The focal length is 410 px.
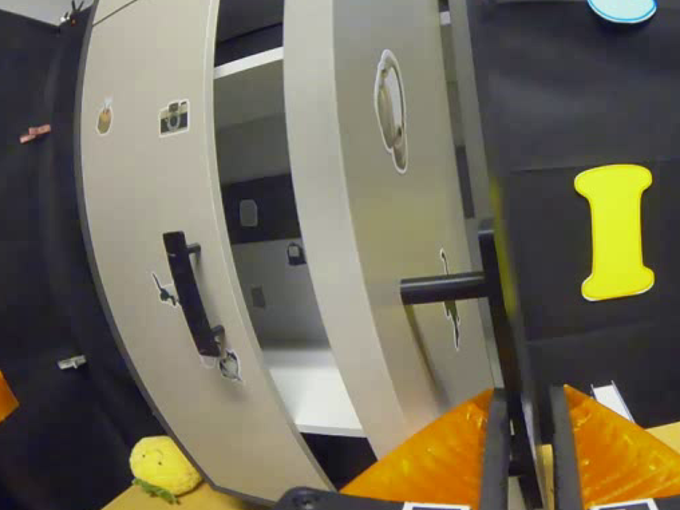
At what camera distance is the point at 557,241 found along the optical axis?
20.32 inches

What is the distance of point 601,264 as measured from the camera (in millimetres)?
506

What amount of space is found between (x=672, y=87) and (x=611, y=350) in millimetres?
500

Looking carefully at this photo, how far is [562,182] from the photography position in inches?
19.30

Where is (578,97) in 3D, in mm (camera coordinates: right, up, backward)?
(315, 253, -450)

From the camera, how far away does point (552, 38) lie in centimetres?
43.4

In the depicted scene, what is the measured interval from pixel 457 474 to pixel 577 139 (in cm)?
54.2

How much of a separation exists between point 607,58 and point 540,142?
184 millimetres

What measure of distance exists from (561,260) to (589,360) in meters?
0.213

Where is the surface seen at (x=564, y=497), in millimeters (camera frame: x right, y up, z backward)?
(41, -66, -66)

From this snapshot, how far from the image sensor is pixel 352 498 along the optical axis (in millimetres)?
79

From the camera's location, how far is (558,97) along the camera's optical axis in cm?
45.9

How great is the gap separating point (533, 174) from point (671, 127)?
0.778 ft

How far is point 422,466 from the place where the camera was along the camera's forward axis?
0.094 meters

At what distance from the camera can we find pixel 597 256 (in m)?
0.505

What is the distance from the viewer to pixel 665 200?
447 mm

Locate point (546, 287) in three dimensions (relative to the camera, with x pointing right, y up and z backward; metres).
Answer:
(0.300, -0.058, -0.539)
